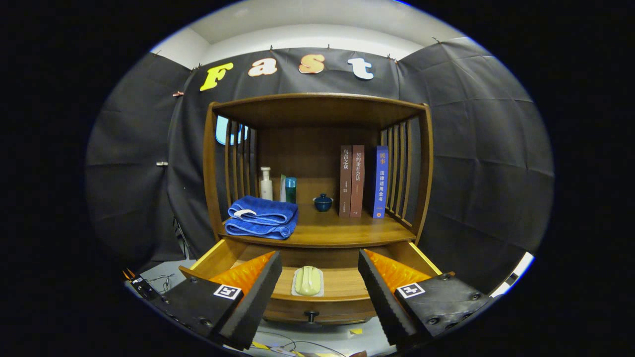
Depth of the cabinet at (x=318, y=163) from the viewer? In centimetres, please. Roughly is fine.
68 cm
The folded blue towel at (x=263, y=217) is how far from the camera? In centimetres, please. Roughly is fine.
40 cm
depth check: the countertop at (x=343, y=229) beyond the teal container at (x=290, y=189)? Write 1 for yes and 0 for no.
0
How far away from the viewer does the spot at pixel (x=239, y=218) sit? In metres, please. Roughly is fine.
0.37 m
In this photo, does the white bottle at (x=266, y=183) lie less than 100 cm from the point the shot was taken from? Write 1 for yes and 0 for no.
1
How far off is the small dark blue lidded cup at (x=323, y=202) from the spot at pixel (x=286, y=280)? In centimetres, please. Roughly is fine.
34 cm
